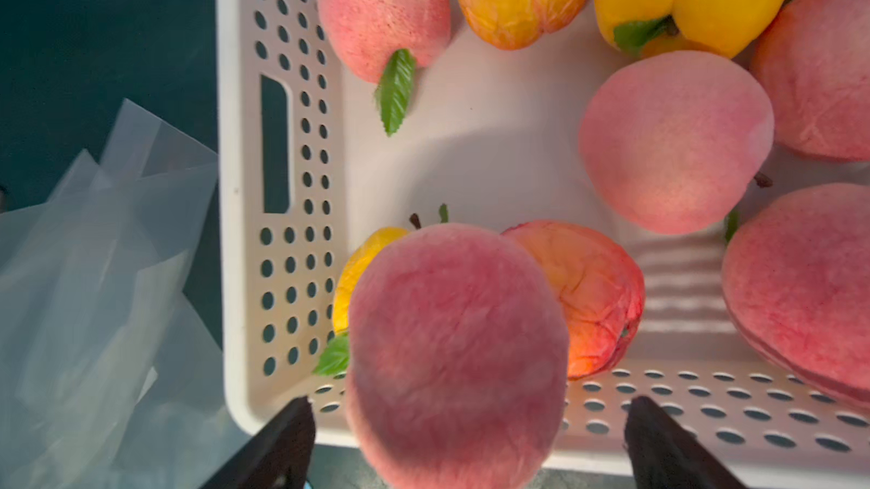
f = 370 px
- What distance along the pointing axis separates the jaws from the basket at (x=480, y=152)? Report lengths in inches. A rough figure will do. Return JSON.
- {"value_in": 6}
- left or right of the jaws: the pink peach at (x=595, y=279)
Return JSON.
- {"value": "right"}
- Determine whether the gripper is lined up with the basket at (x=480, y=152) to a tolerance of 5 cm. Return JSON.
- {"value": true}
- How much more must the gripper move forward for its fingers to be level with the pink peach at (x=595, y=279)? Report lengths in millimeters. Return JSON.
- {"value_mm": 57}
